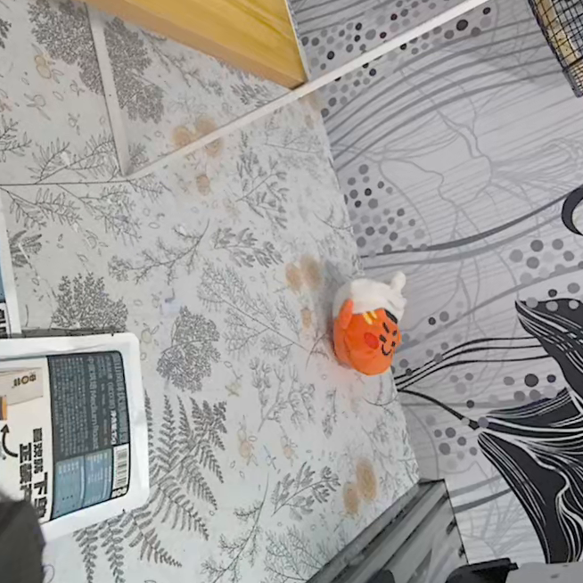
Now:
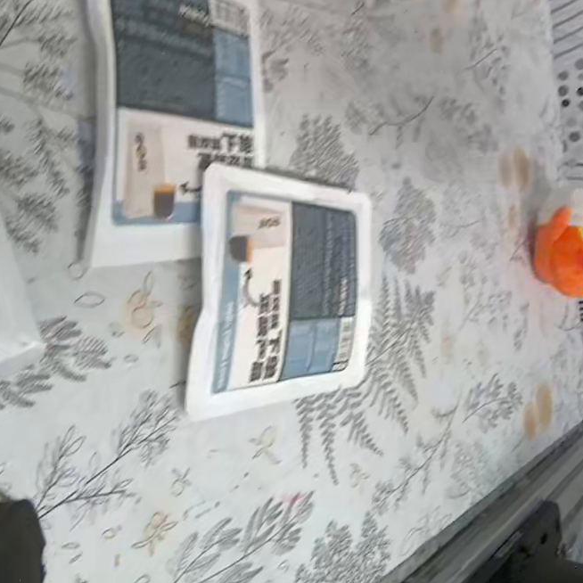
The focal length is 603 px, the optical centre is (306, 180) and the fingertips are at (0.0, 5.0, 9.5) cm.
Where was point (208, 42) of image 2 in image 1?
out of view
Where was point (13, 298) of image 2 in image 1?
out of view
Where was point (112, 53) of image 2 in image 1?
out of view
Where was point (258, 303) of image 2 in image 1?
[18, 453]
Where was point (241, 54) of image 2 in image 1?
out of view
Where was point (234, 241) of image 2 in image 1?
out of view
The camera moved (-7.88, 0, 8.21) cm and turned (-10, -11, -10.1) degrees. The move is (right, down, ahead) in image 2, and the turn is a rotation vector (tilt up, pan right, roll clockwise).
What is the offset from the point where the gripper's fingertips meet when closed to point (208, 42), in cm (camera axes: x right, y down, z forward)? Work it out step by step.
Match in image 1: out of view, so can't triangulate
Estimated depth ≈ 25.9 cm
Right of the camera ≈ -4.2 cm
Down from the camera ≈ -5.6 cm
From the fingertips = (right, down, depth) − fingertips = (-4.2, -5.6, 25.9) − (0.0, 5.0, 9.5) = (-4.2, -10.6, 16.4) cm
Between the fingers? no
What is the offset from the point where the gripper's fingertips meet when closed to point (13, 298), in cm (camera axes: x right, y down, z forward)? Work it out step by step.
Match in image 1: out of view, so can't triangulate
Estimated depth ≈ 18.4 cm
Right of the camera ≈ -8.9 cm
Down from the camera ≈ 3.4 cm
From the fingertips = (right, down, depth) − fingertips = (-8.9, 3.4, 18.4) − (0.0, 5.0, 9.5) = (-8.9, -1.6, 8.9) cm
Between the fingers? no
